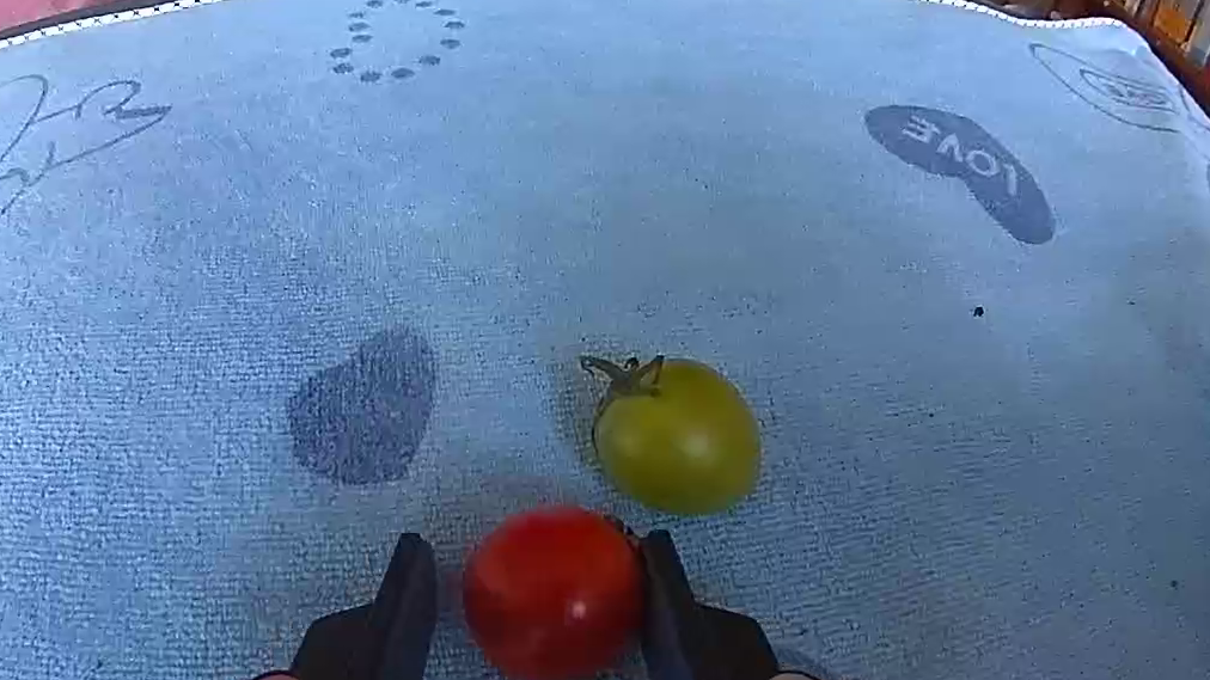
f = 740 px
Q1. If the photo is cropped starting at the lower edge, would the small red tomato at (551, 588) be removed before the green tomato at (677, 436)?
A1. yes

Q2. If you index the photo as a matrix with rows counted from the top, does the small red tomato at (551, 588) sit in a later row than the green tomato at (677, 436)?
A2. yes

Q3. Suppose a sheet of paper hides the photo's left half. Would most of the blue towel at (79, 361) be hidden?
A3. yes

